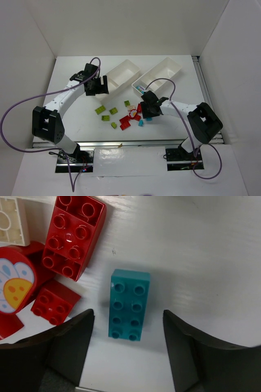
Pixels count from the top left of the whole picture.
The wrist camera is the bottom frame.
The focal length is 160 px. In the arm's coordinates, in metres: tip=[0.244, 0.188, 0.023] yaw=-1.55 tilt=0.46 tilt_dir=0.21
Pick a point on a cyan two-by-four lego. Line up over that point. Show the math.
Cyan two-by-four lego: pixel (128, 304)
Spot straight below the gripper: (127, 313)
Offset right in the image ≈ 0.002 m
Offset up in the image ≈ 0.015 m
Image right, in the arm's axes = (cos(yaw), sin(yaw)) = (cos(-1.55), sin(-1.55)) = (0.021, -1.000)
Image up, in the arm's axes = (-sin(yaw), cos(yaw)) = (1.000, 0.021)
Move = offset right × image right + offset up × image up = 0.002 × (0.021, -1.000) + 0.015 × (1.000, 0.021) = (0.015, -0.002) m
New position = tip + move = (0.244, 0.188) + (0.015, -0.002) = (0.259, 0.186) m
Length of the move = √(0.015² + (-0.002)²) = 0.015 m
Lined up to begin with (within 0.02 m)? 0.015 < 0.02, so yes
